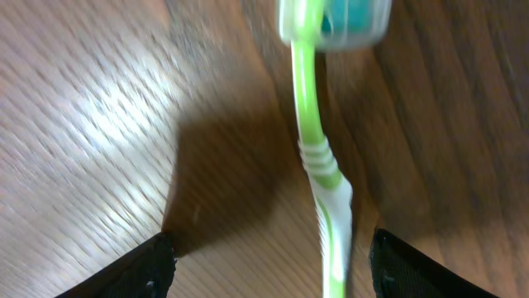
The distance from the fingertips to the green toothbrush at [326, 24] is 3 inches.
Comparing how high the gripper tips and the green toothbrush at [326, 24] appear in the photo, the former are lower.
